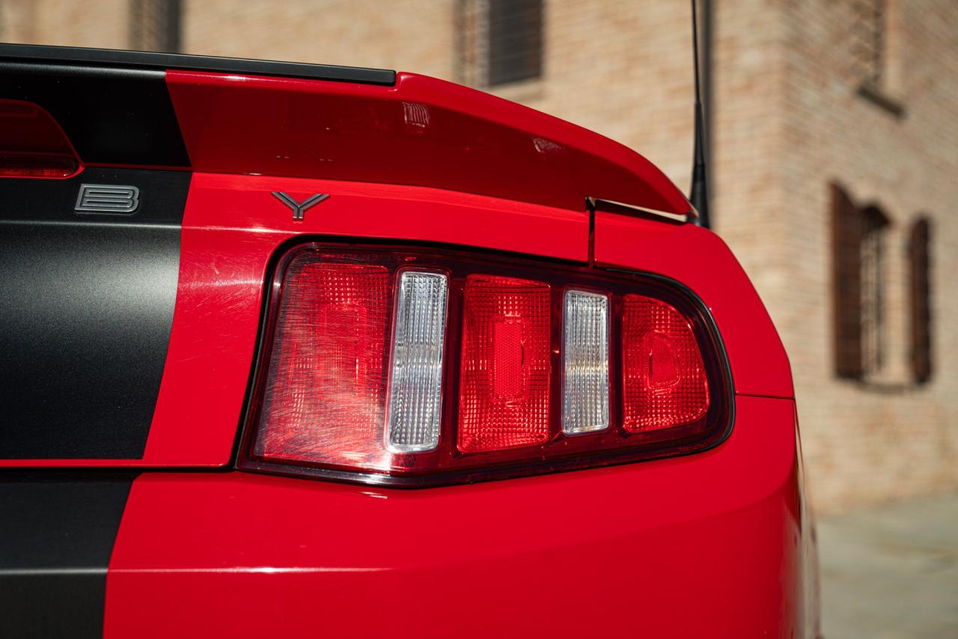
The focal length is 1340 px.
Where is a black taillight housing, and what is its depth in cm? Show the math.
Location: (477, 366)
Opposite edges: (259, 366), (726, 370)
Apparent size = sqrt((726 - 259)^2 + (370 - 366)^2) = 467 px
Actual size ≈ 40.5 cm
Distance = focal length * actual size / apparent size = 1340 * 40.5 / 467 = 116.2 cm
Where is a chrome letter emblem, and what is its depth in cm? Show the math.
Location: (108, 198)
Opposite edges: (77, 198), (139, 198)
Apparent size = 139 - 77 = 62 px
Actual size ≈ 5.4 cm
Distance = focal length * actual size / apparent size = 1340 * 5.4 / 62 = 116.7 cm
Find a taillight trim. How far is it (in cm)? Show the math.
Location: (453, 363)
Opposite edges: (254, 363), (729, 367)
Apparent size = sqrt((729 - 254)^2 + (367 - 363)^2) = 475 px
Actual size ≈ 41.6 cm
Distance = focal length * actual size / apparent size = 1340 * 41.6 / 475 = 117.4 cm
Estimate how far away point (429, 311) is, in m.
1.154
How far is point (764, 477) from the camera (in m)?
1.176
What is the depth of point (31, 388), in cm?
111.9
